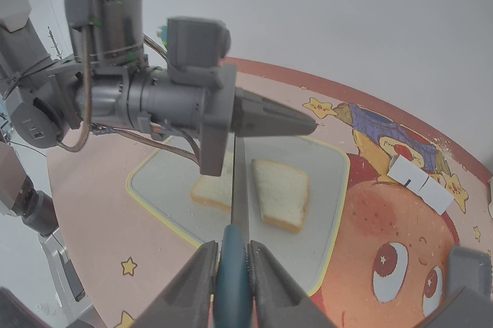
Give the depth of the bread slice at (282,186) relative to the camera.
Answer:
17.5 centimetres.
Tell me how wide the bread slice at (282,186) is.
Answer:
5.4 centimetres.
